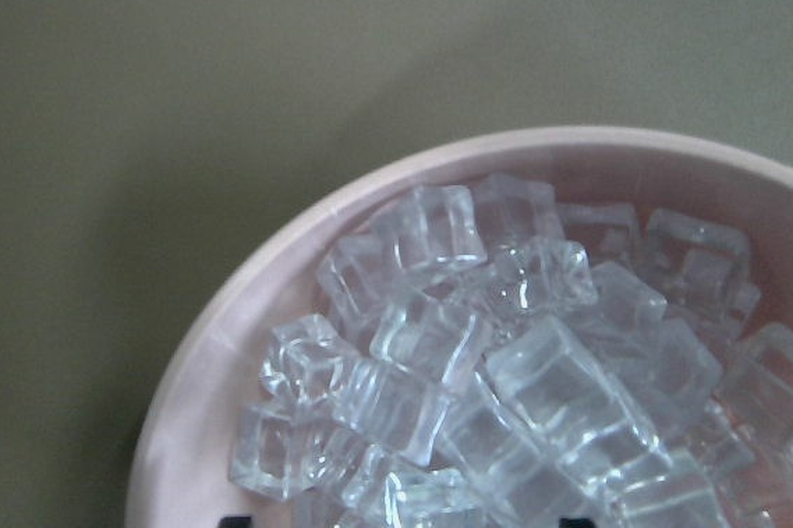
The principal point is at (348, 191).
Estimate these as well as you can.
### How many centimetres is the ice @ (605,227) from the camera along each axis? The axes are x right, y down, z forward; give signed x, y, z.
[7.4, 1.0, 18.6]

